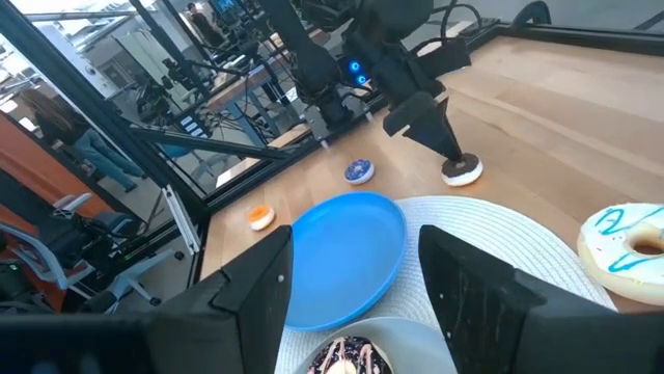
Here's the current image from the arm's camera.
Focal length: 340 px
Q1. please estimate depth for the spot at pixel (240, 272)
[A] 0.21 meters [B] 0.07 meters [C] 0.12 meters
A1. [B] 0.07 meters

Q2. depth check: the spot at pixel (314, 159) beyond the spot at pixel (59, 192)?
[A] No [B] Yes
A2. [A] No

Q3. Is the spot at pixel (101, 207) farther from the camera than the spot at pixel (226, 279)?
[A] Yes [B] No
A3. [A] Yes

